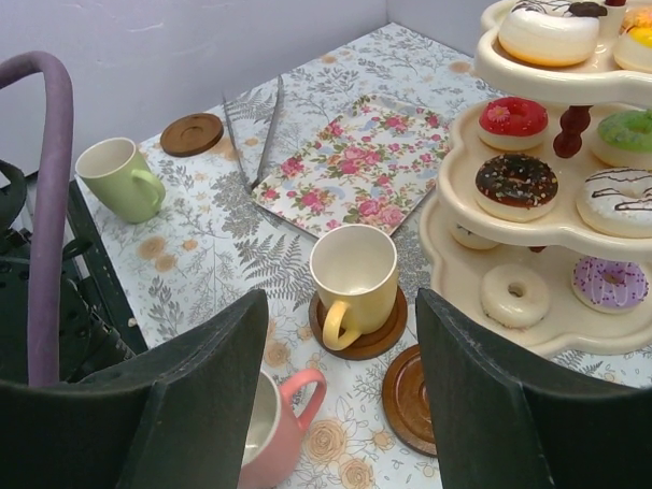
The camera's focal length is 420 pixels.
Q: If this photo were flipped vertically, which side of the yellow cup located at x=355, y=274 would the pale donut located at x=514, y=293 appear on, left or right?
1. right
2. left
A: 1.
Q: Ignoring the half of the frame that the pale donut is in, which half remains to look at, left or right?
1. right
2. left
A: 2.
